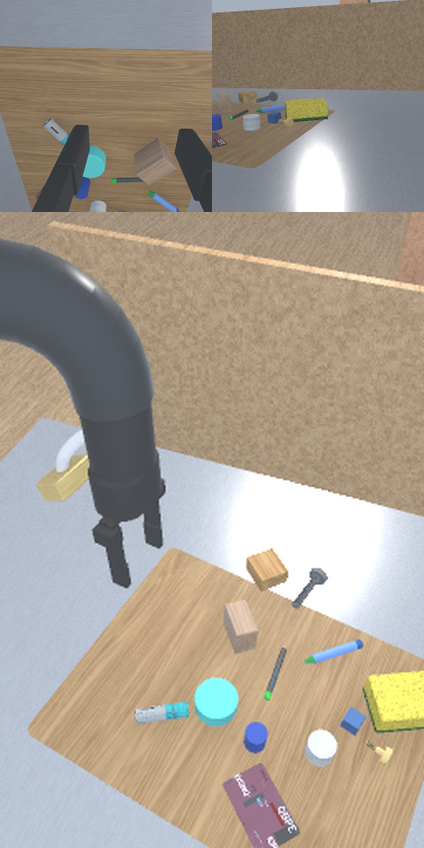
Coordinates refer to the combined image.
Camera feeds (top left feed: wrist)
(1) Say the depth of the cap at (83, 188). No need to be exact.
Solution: approx. 312 mm
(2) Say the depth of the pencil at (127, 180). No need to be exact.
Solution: approx. 319 mm
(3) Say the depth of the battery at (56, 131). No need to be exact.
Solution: approx. 272 mm
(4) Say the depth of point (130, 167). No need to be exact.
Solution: approx. 313 mm
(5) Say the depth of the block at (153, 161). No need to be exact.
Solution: approx. 246 mm
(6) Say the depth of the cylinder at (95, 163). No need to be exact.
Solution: approx. 285 mm
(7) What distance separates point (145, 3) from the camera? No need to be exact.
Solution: approx. 197 mm
